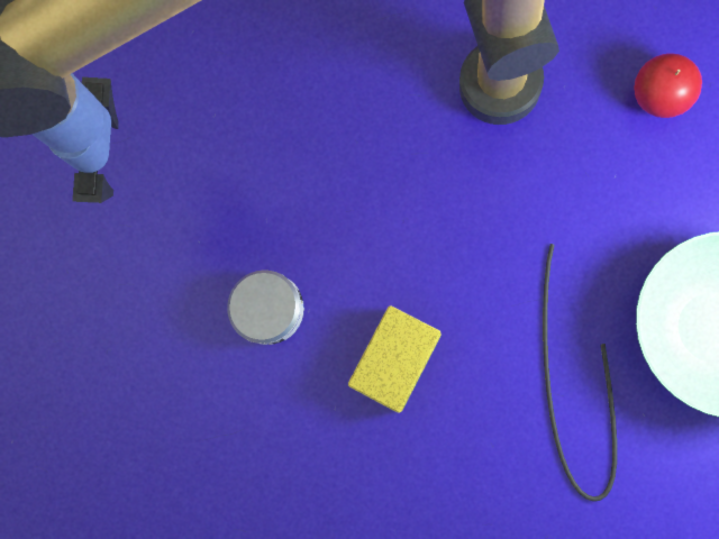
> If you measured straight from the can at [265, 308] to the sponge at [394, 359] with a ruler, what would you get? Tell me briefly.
They're about 16.0 cm apart.
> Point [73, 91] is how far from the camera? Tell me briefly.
Maybe 59.9 cm.
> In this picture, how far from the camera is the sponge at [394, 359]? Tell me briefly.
Close to 86.0 cm.
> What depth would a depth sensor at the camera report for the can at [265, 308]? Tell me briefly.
That's 88.8 cm.
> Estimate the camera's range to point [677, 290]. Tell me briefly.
Looks like 86.7 cm.
